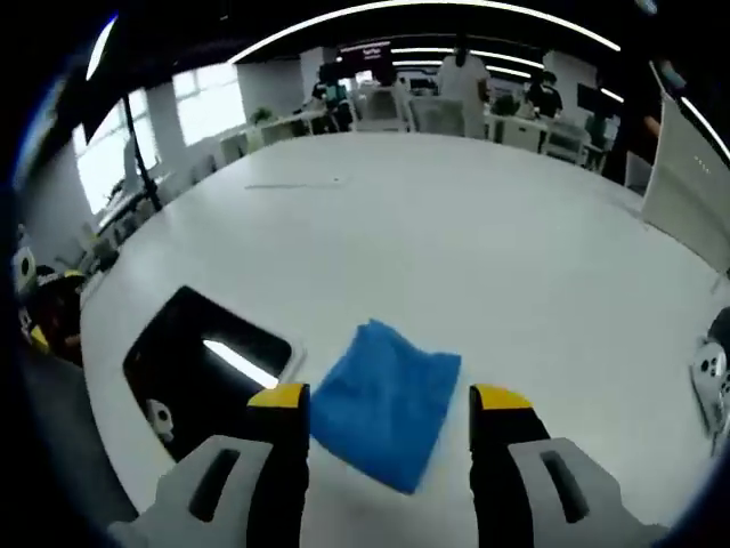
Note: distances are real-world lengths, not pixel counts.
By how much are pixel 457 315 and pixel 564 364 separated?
4.37 inches

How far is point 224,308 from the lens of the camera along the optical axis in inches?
8.58

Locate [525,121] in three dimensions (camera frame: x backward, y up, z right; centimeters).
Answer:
(-192.3, 179.9, 167.1)

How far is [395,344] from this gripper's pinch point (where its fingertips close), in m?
0.044

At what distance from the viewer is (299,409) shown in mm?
80

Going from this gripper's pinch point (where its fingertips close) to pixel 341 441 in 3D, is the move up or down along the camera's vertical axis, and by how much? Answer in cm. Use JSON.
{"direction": "down", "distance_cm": 4.3}

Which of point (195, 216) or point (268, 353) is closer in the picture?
point (268, 353)

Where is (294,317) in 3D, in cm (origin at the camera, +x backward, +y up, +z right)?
(-21.2, -3.5, -7.7)

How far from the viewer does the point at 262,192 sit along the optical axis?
466 mm

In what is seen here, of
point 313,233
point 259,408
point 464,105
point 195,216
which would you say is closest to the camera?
point 259,408

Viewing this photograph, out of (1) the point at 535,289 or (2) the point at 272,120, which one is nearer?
(1) the point at 535,289

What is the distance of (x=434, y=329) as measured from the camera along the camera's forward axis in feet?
0.641

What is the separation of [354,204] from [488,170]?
352mm

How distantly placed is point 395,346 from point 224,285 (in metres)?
0.219

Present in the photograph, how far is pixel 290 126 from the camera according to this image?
346.1 centimetres

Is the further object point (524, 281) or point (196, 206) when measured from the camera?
point (196, 206)

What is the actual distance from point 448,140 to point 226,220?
0.752 metres

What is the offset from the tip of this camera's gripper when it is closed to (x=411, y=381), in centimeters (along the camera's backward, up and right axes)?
(-2.1, -1.2, 1.0)

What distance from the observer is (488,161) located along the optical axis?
550 mm

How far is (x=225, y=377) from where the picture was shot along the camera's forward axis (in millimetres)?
161

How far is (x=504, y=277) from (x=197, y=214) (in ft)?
2.057

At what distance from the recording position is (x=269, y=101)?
4058 millimetres

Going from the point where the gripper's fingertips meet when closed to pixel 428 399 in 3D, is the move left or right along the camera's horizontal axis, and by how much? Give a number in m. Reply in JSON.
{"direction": "right", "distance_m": 0.021}

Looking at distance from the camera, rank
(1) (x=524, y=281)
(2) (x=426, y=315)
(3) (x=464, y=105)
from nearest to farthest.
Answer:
(2) (x=426, y=315), (1) (x=524, y=281), (3) (x=464, y=105)

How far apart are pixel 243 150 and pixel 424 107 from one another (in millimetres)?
4291

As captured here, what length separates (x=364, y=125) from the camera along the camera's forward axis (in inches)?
70.68

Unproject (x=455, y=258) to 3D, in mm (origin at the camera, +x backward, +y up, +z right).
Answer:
(-259, 24, 86)
